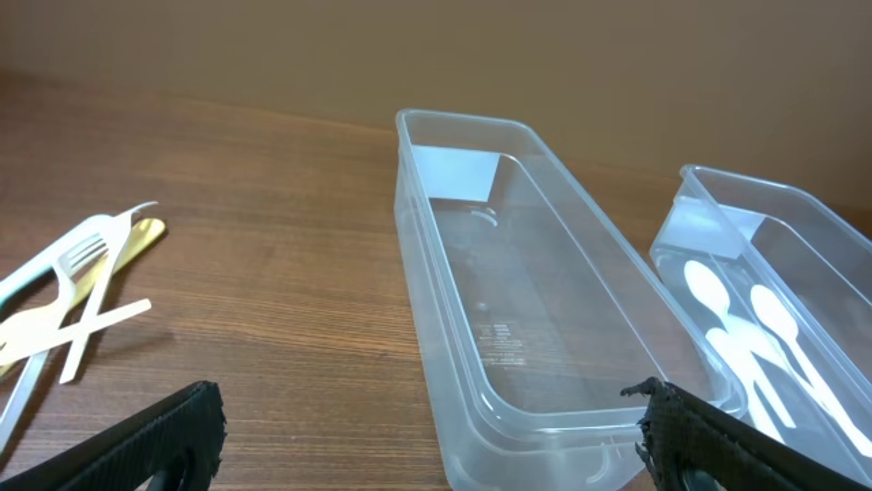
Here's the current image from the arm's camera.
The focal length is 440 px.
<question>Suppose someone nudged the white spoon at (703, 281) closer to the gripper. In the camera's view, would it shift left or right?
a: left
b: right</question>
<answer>a</answer>
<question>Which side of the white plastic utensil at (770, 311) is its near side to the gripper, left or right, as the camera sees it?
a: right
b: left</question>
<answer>b</answer>
